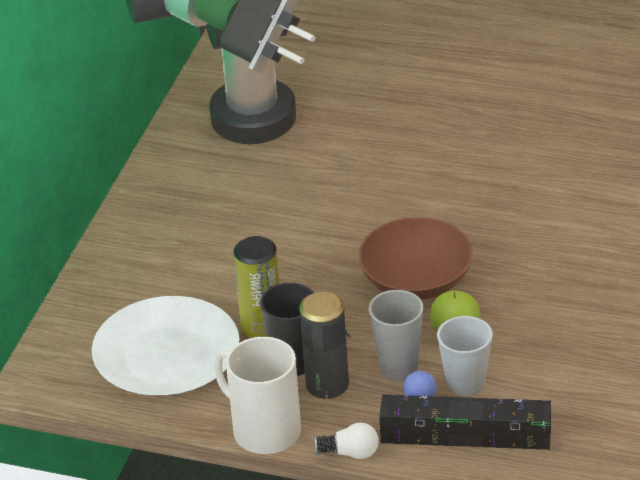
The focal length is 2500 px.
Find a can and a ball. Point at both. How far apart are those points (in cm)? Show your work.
Can: pixel (254, 280), depth: about 306.5 cm
Ball: pixel (420, 384), depth: about 300.5 cm
Gap across the image: about 23.6 cm
Depth gap = 306.5 - 300.5 = 6.0 cm
Distance = sqrt(gap across the image^2 + depth gap^2) = sqrt(23.6^2 + 6.0^2) = 24.4 cm
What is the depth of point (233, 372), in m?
2.970
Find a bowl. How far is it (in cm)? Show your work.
Location: (416, 256)
Edges: (361, 245), (468, 267)
Size in the image = sqrt((468 - 361)^2 + (267 - 245)^2) = 109 px
Actual size: about 14.0 cm
Distance = focal length * actual size / size in the image = 2500 * 14.0 / 109 = 321.1 cm
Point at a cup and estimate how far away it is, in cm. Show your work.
Location: (465, 353)
Edges: (464, 316), (464, 394)
Size in the image = 394 - 316 = 78 px
Actual size: about 9.5 cm
Distance = focal length * actual size / size in the image = 2500 * 9.5 / 78 = 304.5 cm
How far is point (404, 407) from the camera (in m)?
2.961
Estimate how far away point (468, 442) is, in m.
2.964
